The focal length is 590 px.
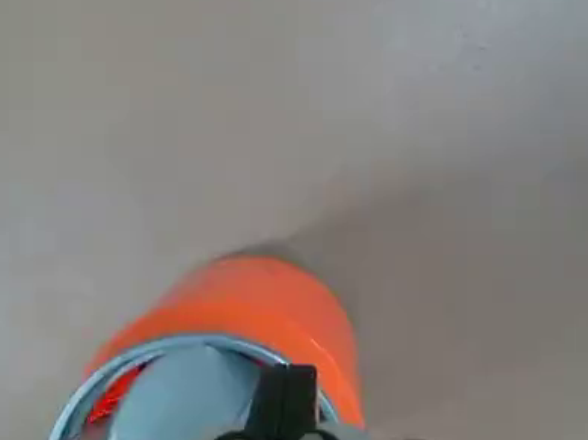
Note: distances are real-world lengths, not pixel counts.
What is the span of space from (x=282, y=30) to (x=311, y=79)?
1.86 inches

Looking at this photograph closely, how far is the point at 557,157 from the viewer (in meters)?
0.483

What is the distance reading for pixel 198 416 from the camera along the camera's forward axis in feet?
0.940

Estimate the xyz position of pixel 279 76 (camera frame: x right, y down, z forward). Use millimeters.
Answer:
(-12, -122, 490)

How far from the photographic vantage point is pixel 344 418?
0.322 metres

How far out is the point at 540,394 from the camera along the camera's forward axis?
1.657 feet

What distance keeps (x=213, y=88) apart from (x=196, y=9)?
2.66 inches

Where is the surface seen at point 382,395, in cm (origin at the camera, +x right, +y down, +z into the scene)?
(7.7, 15.2, 51.3)

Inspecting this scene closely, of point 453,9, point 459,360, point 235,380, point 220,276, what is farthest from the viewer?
point 459,360

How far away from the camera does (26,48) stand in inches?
19.66

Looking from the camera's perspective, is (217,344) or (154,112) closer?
(217,344)

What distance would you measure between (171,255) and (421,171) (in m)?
0.226

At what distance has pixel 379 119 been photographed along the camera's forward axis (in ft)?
1.603

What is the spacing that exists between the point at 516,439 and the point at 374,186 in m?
0.255

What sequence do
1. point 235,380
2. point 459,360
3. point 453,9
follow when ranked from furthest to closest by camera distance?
point 459,360, point 453,9, point 235,380

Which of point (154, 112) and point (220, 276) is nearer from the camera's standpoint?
point (220, 276)

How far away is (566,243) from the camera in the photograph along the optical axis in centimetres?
49.0

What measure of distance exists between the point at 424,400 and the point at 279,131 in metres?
0.264

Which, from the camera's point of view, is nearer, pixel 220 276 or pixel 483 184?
pixel 220 276

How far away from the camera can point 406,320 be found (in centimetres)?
50.5

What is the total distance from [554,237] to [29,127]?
0.459 metres

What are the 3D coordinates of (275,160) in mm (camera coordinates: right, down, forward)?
(-16, -51, 497)

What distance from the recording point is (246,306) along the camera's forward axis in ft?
1.157
